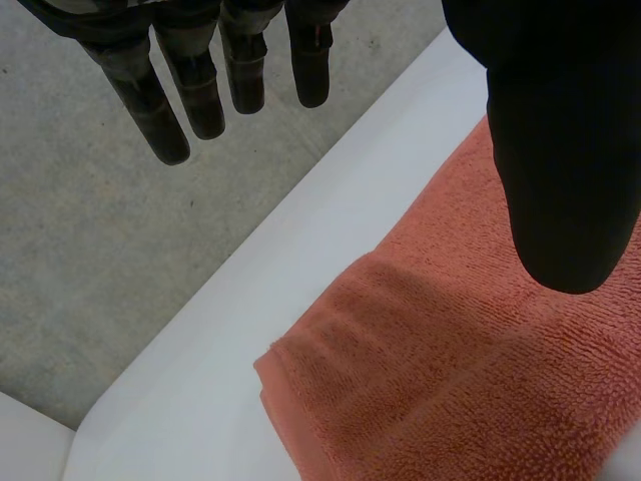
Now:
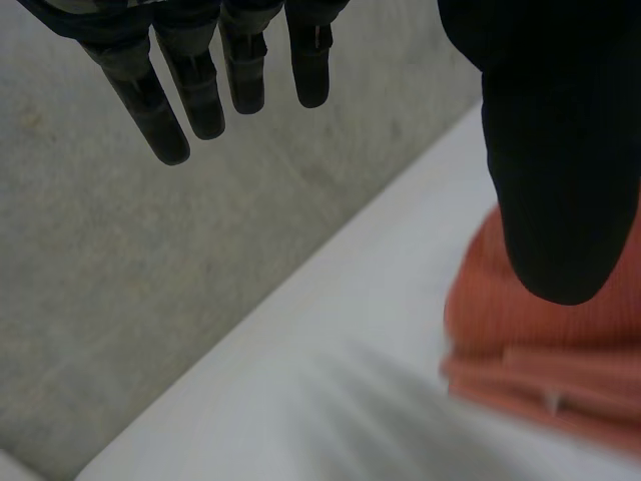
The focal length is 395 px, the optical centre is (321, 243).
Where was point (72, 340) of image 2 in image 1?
[61, 284]
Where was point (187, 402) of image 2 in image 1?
[185, 333]
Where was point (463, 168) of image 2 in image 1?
[447, 76]
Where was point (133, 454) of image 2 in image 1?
[137, 386]
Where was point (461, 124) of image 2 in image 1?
[443, 36]
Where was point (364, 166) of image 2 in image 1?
[344, 87]
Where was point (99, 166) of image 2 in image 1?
[62, 101]
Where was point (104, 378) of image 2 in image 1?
[100, 320]
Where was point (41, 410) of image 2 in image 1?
[41, 354]
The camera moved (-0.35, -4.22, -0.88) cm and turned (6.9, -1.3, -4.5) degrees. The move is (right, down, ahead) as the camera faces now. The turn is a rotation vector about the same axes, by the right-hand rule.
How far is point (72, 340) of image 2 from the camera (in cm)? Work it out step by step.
Match in image 1: (61, 284)
Lens distortion: small
Corrected for the turn = (61, 284) rotated by (-6.9, 1.3, 4.5) degrees = (65, 311)
Parallax in y = 311 - 340 = -29 px
Pixels from centre = 311 - 243 = 68 px
Depth = (focal length * move down - pixels from centre * move ahead) / parallax = (395 * (-4.22) - 68 * (-0.88)) / (-29) = (-1666.9 - (-59.84)) / (-29) = -1607.06 / (-29) = 55.4 cm
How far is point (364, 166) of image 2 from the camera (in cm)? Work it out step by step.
Match in image 1: (344, 87)
Lens distortion: small
Corrected for the turn = (344, 87) rotated by (-6.9, 1.3, 4.5) degrees = (362, 142)
Parallax in y = 142 - 166 = -24 px
Pixels from centre = 142 - 243 = -101 px
Depth = (focal length * move down - pixels from centre * move ahead) / parallax = (395 * (-4.22) - (-101) * (-0.88)) / (-24) = (-1666.9 - 88.88) / (-24) = -1755.78 / (-24) = 73.2 cm
